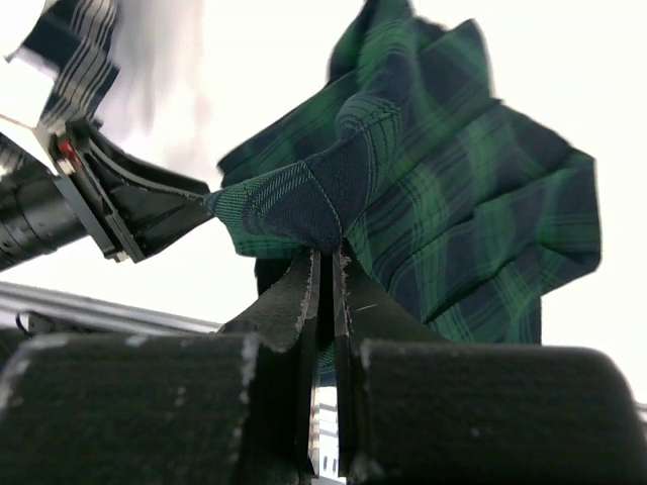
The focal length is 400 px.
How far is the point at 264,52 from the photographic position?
1.668ft

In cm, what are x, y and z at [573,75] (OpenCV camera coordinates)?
(23.7, -15.3, 40.2)

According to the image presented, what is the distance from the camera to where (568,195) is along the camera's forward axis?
38.1cm

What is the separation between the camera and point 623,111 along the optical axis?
38.6cm

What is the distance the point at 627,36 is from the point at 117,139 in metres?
0.61

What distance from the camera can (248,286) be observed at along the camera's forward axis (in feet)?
1.60

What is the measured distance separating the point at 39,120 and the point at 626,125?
50.0cm

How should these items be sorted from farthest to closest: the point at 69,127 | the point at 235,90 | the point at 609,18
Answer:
1. the point at 235,90
2. the point at 609,18
3. the point at 69,127

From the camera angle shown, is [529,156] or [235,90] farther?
[235,90]

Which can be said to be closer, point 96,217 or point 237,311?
point 96,217

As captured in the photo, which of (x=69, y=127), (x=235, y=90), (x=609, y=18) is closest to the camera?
(x=69, y=127)

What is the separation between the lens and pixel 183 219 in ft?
1.18

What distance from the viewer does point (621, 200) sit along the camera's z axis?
1.246 feet

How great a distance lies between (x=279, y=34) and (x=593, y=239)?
1.380 ft

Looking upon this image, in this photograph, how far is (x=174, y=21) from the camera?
21.80 inches

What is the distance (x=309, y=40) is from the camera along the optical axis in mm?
491

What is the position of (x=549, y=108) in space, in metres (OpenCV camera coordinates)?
(0.216, -0.122, 0.405)

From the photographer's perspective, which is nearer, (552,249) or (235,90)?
(552,249)

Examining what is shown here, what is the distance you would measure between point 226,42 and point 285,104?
12.5cm

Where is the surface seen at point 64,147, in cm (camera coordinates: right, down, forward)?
(-20.1, -6.2, 29.8)

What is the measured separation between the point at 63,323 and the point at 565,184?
2.132 ft

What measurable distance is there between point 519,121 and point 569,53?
93mm

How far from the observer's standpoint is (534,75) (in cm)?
41.2
